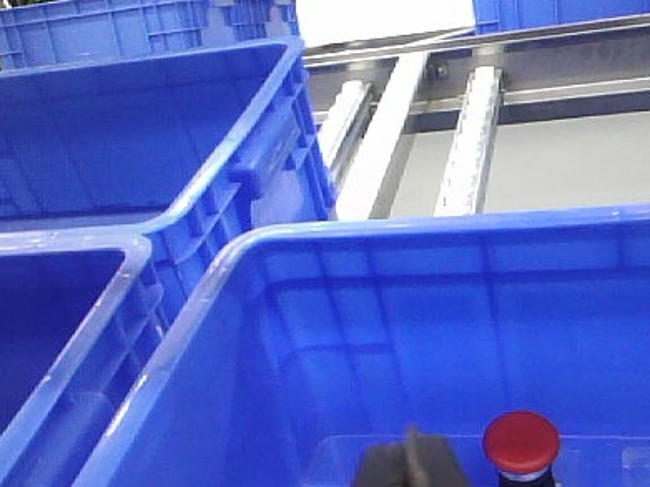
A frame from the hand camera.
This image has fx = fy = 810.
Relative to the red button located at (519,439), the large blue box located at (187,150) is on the left in the image.
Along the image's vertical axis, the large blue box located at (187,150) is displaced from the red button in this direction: up.
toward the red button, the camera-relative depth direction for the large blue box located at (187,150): closer
